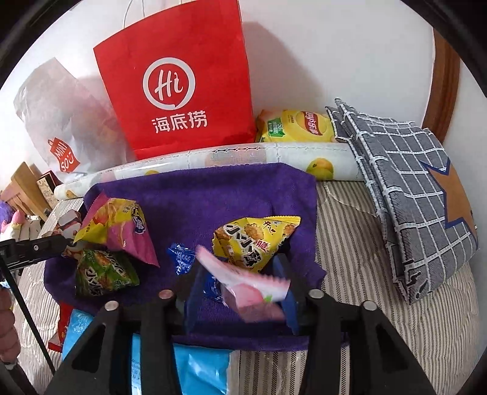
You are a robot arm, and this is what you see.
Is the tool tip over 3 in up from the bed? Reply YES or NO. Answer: NO
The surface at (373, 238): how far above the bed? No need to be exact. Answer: It's 0 in up.
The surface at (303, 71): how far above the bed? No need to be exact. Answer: It's 6 in up.
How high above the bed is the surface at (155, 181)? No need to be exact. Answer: It's 1 in up.
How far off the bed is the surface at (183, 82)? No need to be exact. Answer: Its height is 6 in.
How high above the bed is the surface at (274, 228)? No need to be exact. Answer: It's 2 in up.
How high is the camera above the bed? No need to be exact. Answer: The camera is at 7 in.
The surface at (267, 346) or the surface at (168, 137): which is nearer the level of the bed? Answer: It's the surface at (267, 346).
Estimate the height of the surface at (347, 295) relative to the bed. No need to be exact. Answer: Its height is 0 in.
